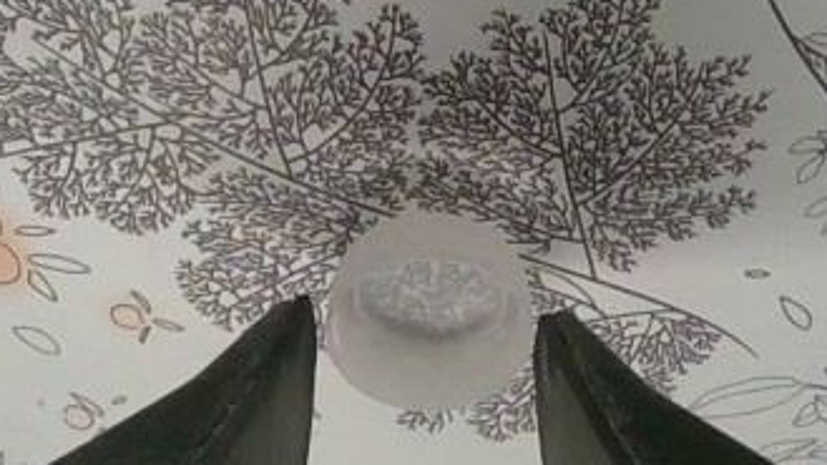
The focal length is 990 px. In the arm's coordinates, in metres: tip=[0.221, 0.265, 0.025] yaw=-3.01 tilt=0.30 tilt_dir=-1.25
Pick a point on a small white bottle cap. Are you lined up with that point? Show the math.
Small white bottle cap: at (426, 330)
Where the gripper would land: (426, 293)
Offset right in the image ~ 0.000 m
Offset up in the image ~ -0.006 m
Image right, in the arm's axes = (cos(yaw), sin(yaw)) = (cos(-3.01), sin(-3.01)) = (-0.991, -0.131)
Image up, in the arm's axes = (-sin(yaw), cos(yaw)) = (0.131, -0.991)
Move = offset right * image right + offset up * image up = 0.000 * (-0.991, -0.131) + (-0.006) * (0.131, -0.991) = (-0.001, 0.006) m
Target = tip + move = (0.221, 0.265) + (-0.001, 0.006) = (0.220, 0.271) m
Distance to move = sqrt((-0.001)**2 + 0.006**2) = 0.006 m
Lined up (within 0.02 m)? 0.006 < 0.02, so yes
